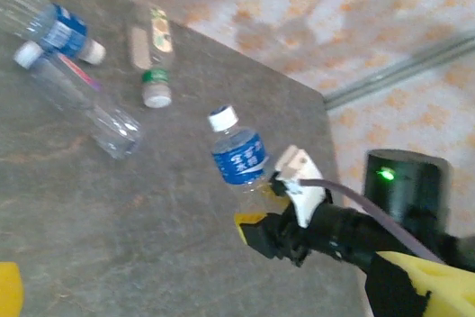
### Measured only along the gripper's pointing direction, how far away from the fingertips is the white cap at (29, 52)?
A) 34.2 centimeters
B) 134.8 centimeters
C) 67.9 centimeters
A

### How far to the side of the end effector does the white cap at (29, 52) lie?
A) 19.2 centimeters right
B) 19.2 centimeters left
B

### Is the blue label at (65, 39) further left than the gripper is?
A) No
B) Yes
B

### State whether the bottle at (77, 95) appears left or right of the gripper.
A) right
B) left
B

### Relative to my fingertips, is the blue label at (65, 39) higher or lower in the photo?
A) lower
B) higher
B

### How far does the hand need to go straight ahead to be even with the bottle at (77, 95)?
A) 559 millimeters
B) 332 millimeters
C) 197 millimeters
B

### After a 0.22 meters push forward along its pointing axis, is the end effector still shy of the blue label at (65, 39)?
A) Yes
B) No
A

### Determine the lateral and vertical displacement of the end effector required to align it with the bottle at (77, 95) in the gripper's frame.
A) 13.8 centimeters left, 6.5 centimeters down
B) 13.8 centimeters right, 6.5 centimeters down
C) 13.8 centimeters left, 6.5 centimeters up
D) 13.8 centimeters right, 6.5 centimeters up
A

